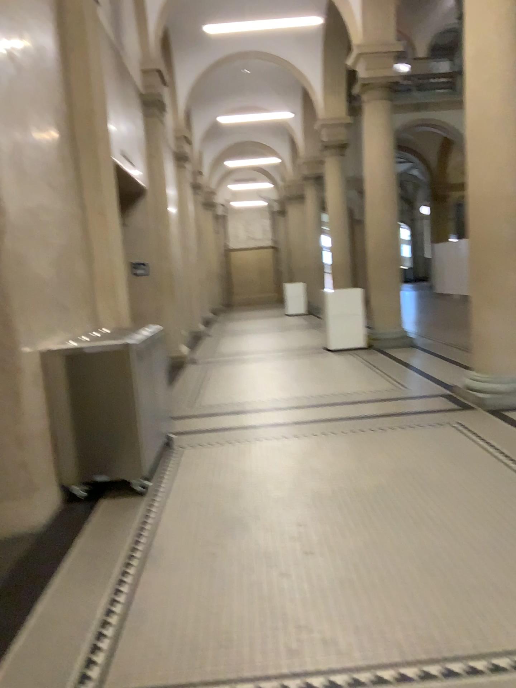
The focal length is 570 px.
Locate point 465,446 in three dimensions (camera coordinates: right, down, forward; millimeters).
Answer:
(1504, 761, 4199)

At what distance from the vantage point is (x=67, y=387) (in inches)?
142

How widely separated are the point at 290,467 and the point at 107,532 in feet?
4.47

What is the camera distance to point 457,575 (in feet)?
8.22

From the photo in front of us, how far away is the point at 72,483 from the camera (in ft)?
12.0

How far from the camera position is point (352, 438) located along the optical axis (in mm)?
4652

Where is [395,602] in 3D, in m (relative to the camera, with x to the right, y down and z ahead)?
(0.56, 1.06, 2.35)

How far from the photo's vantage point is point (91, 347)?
361 cm

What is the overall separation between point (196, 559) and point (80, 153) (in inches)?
137

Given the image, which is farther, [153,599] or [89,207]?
[89,207]

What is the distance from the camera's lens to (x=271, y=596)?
246 cm

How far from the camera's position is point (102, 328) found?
16.3ft

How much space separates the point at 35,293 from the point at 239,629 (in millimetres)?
2380

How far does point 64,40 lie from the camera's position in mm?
4574

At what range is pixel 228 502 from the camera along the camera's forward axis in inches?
138

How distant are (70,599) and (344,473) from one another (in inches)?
76.6

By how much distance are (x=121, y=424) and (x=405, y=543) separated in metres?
1.85

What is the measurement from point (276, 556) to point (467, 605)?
35.6 inches

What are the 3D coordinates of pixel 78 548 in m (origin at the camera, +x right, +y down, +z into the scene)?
(-0.97, 1.10, 3.07)
